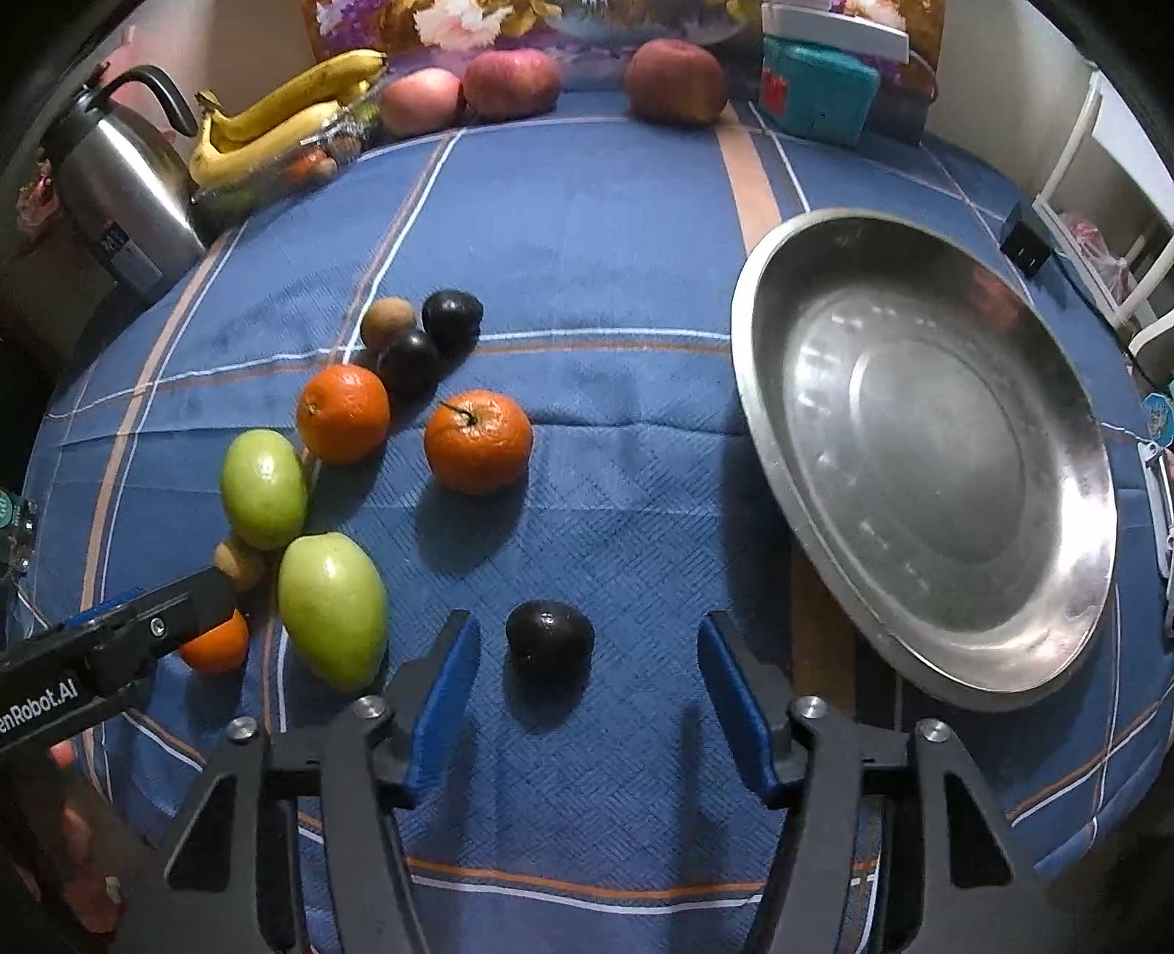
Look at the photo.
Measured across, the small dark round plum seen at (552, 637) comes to 0.026 m.
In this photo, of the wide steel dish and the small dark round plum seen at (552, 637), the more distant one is the wide steel dish.
